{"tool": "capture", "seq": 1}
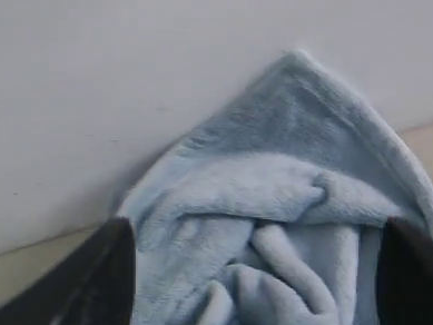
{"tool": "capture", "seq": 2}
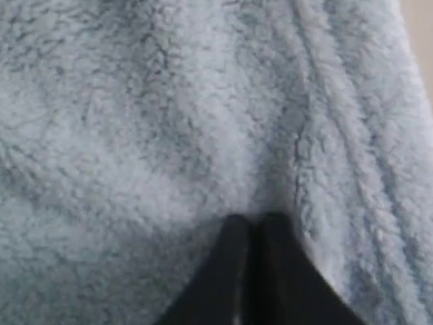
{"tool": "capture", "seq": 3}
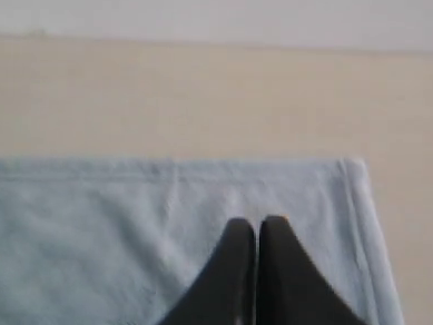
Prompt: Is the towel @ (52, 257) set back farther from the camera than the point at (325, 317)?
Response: Yep.

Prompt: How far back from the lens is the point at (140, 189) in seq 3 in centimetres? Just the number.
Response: 43.7

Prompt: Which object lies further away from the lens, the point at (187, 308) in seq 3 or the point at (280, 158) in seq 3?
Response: point at (280, 158) in seq 3

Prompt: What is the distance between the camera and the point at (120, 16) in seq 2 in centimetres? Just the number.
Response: 10.4

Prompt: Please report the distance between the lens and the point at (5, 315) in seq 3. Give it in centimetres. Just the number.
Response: 37.4

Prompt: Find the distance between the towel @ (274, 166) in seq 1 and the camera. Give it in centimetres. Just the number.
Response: 44.0

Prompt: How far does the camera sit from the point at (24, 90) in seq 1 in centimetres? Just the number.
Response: 39.6

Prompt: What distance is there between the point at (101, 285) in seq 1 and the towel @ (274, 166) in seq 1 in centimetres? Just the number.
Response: 35.0

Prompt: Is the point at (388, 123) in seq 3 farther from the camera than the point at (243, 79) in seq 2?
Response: Yep.

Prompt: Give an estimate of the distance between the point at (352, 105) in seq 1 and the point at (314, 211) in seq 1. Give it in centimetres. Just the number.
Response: 8.7

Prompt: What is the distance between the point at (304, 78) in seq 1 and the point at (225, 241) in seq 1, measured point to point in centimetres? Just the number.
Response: 13.2

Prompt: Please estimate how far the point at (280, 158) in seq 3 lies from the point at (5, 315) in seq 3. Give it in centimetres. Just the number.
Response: 22.5

